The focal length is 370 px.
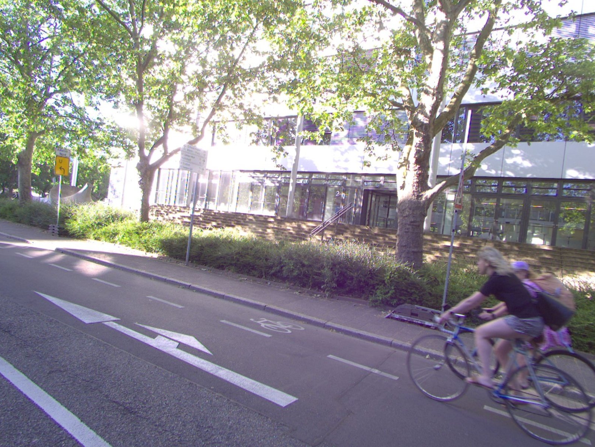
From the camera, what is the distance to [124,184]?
28.8m

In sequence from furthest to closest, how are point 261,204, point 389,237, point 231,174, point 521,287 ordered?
point 231,174
point 261,204
point 389,237
point 521,287

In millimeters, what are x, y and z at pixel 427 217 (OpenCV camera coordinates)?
(3161, -137, 8941)

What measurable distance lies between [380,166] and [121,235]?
1469cm

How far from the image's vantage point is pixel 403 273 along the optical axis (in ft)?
27.2

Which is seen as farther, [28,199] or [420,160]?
[28,199]

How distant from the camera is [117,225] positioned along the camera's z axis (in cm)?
1437

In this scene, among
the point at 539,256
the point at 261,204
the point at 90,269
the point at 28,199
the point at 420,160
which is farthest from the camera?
the point at 261,204

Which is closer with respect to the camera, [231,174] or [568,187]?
[568,187]

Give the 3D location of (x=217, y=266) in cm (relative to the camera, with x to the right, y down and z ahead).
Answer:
(-238, 122, 1091)

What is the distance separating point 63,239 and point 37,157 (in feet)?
29.4

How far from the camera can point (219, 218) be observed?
21.6 meters

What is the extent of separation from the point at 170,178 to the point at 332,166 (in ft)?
57.4

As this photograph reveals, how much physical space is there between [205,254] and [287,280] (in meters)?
2.93

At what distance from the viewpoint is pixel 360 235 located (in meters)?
17.2

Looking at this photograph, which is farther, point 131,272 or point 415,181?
point 131,272

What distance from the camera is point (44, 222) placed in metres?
16.5

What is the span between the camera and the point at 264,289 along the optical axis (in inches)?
360

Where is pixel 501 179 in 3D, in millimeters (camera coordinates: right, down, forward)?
(10395, -2149, 18794)

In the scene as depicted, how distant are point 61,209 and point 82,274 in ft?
32.4

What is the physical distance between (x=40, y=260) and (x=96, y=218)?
5773 millimetres

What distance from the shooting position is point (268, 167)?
26293 millimetres

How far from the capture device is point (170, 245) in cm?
1232
